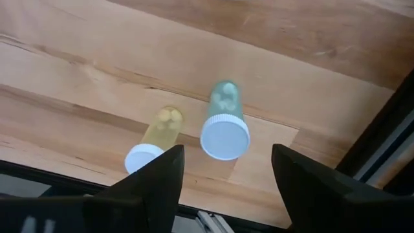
- how about point (80,158), is it farther than 100 millimetres from the camera
- Yep
- What's the distance from my viewpoint to point (246,219)?
- 239 millimetres
- Compare the green bottle at (224,123) with the yellow bottle at (156,138): which one is closer to the camera?
- The green bottle
- Please report the distance between the lens and point (116,85).
- 166 millimetres
- What distance is point (242,98) from the camera at?
- 164 millimetres
- Guess how far point (399,101) is from the lens.
- 149 millimetres
- What's the z-distance of point (397,173) from the camera?
- 187 millimetres
- How far is point (64,158) from me, looking through this camera?
- 212 millimetres
